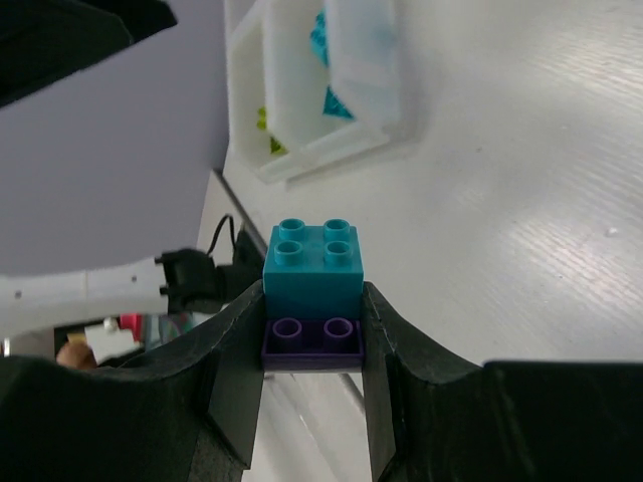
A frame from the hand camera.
Q1. Is the turquoise brick at (313, 271) less wide than 20 mm?
A1. No

Q2. How far should the purple lego at (297, 345) move left/right, up/down and forward/back, in the camera's frame, to reach where the turquoise brick at (313, 271) is? In mm, please.
A2. Right 5 mm, up 23 mm and forward 2 mm

